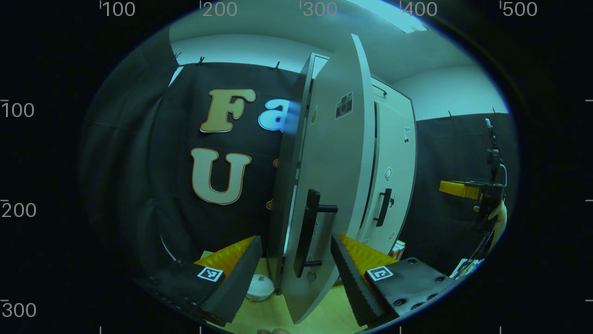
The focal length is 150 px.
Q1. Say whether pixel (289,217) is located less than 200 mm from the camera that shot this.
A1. No.

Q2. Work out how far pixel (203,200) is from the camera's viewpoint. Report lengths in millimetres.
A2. Approx. 600 mm.

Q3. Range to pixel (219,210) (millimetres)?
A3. Approx. 621 mm.

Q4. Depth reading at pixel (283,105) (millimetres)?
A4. Approx. 673 mm.

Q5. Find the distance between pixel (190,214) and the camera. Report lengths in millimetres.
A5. Approx. 589 mm.

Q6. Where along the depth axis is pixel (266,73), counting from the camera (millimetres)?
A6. Approx. 645 mm.

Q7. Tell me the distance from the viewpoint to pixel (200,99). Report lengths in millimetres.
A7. Approx. 562 mm.

